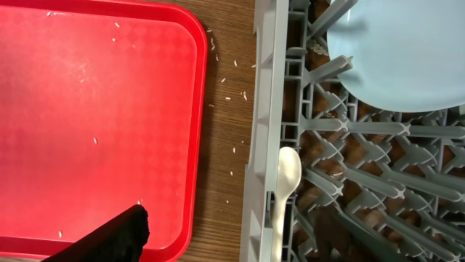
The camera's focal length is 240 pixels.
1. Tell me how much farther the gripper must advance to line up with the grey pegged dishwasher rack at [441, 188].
9.4 centimetres
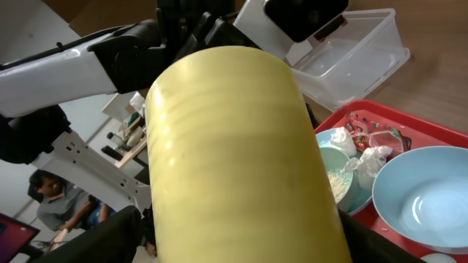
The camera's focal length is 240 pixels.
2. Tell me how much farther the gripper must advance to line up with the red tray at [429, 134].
23.8 centimetres
